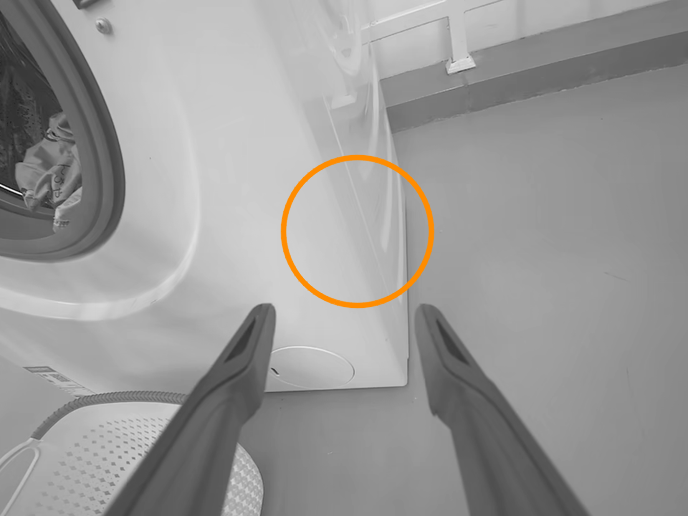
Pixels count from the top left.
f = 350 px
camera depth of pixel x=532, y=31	843 millimetres
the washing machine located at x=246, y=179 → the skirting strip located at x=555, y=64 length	813 millimetres
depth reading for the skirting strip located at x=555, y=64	737 millimetres
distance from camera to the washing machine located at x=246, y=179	223 millimetres
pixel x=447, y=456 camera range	367 millimetres
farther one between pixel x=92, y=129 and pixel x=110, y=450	Pixel x=110, y=450
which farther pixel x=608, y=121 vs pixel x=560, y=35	Pixel x=560, y=35
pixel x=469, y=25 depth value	838 millimetres
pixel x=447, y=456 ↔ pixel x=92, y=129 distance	432 millimetres
